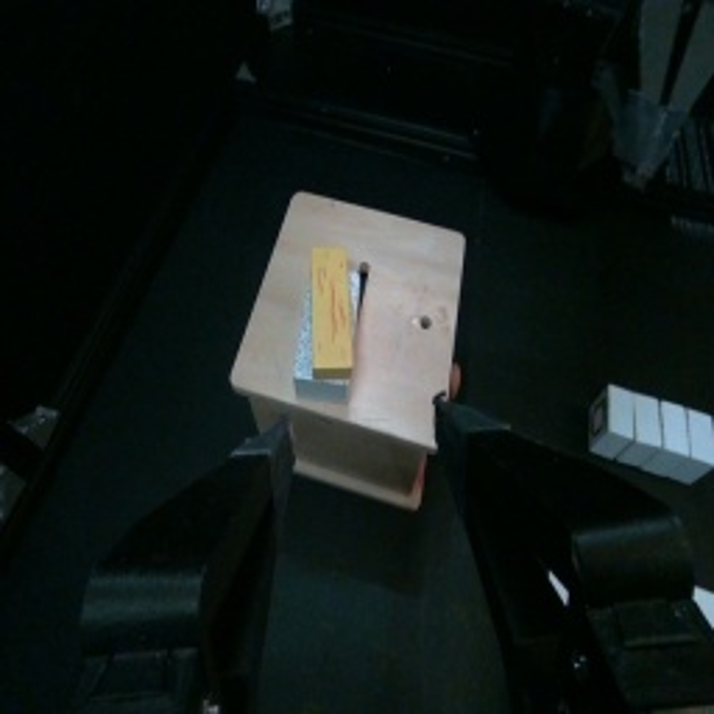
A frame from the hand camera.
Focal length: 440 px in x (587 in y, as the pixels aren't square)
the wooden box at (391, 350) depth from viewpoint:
314 mm
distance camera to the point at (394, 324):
323 mm
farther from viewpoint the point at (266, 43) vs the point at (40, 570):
the point at (266, 43)
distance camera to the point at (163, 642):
68 mm
